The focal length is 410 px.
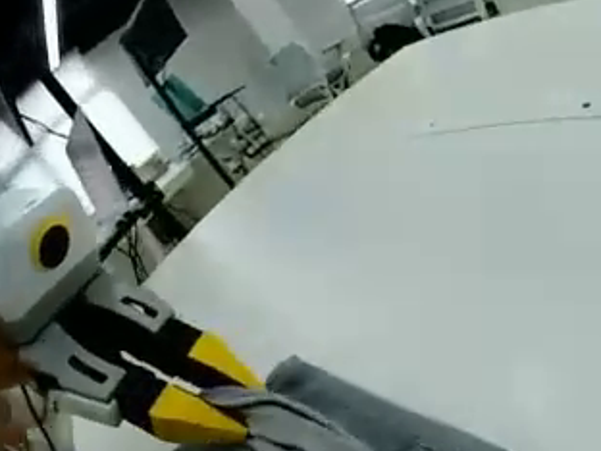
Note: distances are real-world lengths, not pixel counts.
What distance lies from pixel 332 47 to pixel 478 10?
172.4 centimetres

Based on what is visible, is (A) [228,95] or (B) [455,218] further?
(A) [228,95]

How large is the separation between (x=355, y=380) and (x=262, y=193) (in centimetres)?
49.5

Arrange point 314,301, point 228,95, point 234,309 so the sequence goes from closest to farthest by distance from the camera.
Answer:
point 314,301
point 234,309
point 228,95

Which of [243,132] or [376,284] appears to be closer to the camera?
[376,284]

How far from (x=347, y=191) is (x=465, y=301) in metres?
0.260

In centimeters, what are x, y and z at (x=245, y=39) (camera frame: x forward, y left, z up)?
(498.9, 76.6, 247.0)

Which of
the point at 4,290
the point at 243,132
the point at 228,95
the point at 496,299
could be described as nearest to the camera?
the point at 4,290

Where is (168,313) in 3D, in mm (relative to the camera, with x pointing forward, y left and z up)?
(227, 78, -49)

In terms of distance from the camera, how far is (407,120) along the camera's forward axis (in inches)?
21.68

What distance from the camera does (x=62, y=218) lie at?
0.622ft

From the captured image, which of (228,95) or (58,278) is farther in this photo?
(228,95)

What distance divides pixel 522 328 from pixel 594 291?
1.76 inches

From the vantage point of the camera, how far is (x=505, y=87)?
1.485 ft

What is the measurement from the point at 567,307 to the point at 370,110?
0.588m

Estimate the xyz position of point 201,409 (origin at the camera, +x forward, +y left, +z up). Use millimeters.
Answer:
(181, 51, -87)

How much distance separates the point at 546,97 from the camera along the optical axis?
370 mm

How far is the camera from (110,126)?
4.521m

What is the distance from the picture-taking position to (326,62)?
3.750 metres

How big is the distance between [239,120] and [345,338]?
2.412 m

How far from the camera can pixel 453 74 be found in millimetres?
619

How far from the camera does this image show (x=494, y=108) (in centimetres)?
41.9

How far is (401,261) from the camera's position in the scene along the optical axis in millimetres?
300
